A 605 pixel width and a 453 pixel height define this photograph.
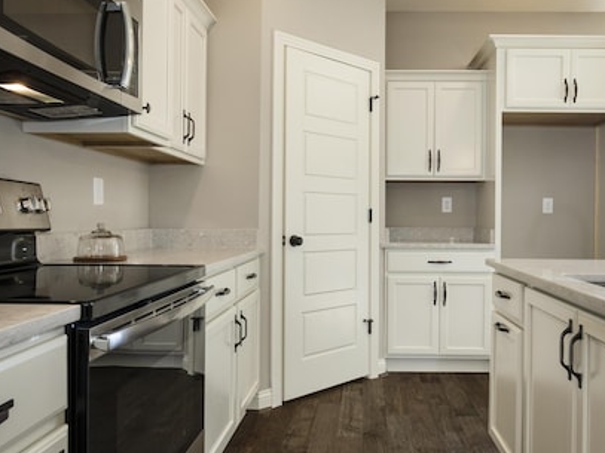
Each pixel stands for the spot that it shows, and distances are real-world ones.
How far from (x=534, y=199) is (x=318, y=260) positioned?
206cm

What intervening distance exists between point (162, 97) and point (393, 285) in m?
1.98

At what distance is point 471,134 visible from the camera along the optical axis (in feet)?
11.5

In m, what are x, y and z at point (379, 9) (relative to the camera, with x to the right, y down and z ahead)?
(0.54, -1.50, 3.31)

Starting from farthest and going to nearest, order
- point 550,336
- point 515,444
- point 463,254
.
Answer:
point 463,254 → point 515,444 → point 550,336

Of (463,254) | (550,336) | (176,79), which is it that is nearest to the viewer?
(550,336)

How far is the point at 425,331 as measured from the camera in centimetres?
333

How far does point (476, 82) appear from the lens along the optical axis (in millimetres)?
3495

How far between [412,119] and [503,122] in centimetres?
80

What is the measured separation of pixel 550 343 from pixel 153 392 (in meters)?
1.15

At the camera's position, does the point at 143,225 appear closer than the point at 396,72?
Yes

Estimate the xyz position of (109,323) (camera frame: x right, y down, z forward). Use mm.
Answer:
(-402, 203, 1059)

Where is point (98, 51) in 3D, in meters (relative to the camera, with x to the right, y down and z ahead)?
(-0.60, -0.52, 1.50)

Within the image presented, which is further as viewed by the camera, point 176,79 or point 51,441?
point 176,79

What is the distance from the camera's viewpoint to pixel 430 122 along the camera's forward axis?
354cm

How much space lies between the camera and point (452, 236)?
3.84m

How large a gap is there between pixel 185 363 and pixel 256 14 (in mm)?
2065

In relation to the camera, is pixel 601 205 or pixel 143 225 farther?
pixel 601 205

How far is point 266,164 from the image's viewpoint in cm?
278

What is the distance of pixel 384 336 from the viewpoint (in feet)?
11.0

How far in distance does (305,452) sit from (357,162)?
1.72 meters

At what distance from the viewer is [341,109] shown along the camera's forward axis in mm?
3052

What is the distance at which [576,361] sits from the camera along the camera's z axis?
1255mm
